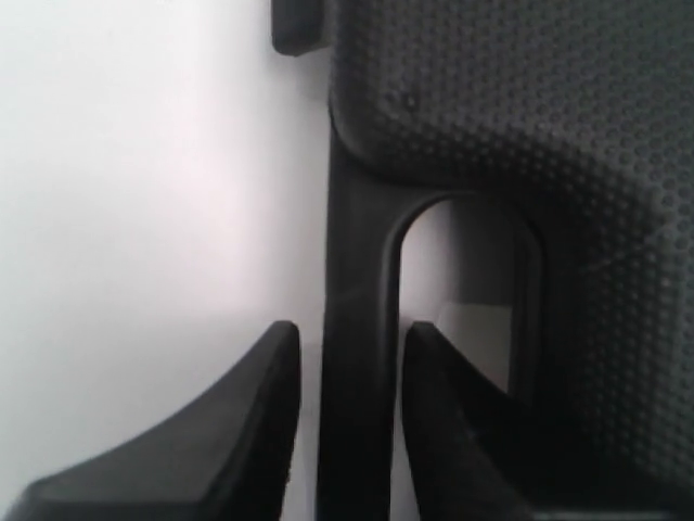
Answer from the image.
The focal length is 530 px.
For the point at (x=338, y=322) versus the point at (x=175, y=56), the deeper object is the point at (x=175, y=56).
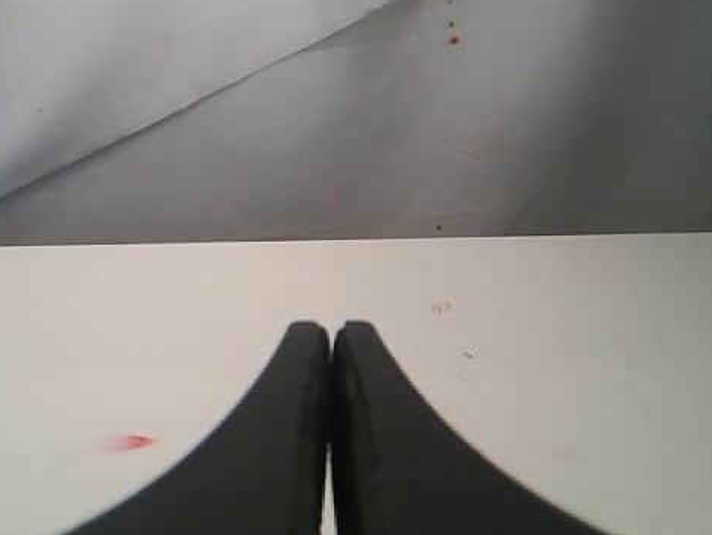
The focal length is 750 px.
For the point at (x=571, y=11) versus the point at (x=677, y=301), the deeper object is the point at (x=571, y=11).
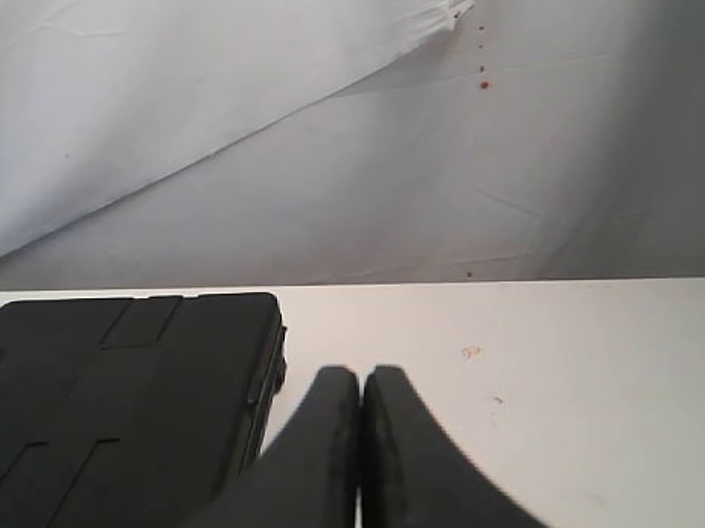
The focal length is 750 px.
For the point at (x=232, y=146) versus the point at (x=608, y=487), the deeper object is the point at (x=232, y=146).
